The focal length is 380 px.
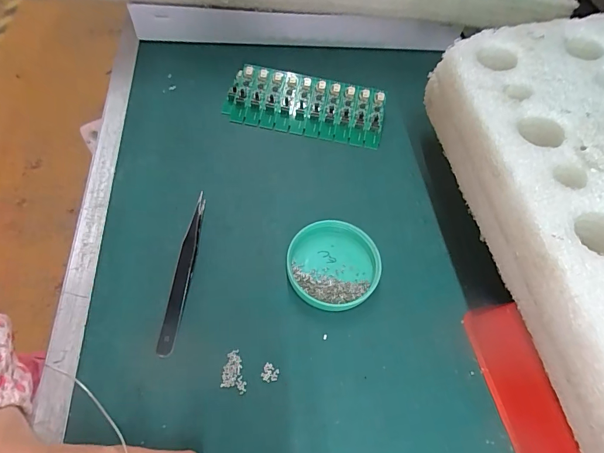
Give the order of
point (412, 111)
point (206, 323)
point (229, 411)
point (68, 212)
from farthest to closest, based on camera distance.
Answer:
point (68, 212)
point (412, 111)
point (206, 323)
point (229, 411)

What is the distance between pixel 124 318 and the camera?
0.24 meters

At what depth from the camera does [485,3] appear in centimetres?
36.2

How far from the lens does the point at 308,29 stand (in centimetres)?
38.5

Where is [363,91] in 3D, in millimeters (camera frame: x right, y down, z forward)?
(56, -123, 346)

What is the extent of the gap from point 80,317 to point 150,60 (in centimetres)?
26.3

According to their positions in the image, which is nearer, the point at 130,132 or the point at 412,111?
the point at 130,132

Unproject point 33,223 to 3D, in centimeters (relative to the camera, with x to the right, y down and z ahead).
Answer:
(-80.5, -0.8, 113.4)

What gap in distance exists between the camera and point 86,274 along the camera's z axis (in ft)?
0.84

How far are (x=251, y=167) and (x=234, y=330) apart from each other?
136mm

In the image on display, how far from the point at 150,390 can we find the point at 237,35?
1.083ft

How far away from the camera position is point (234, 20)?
368 mm

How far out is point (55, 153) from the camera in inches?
49.41

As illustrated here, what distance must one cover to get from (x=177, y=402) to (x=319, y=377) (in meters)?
0.09

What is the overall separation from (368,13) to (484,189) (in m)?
0.23

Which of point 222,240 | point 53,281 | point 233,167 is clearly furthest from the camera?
point 53,281

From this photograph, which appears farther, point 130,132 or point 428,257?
point 130,132

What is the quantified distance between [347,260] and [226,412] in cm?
12.7

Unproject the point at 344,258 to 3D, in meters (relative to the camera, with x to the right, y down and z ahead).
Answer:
(0.031, 0.024, 0.279)

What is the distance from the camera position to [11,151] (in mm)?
1215

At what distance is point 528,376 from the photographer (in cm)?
22.2

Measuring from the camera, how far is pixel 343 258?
27.9 cm

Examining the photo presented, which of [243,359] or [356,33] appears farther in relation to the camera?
[356,33]
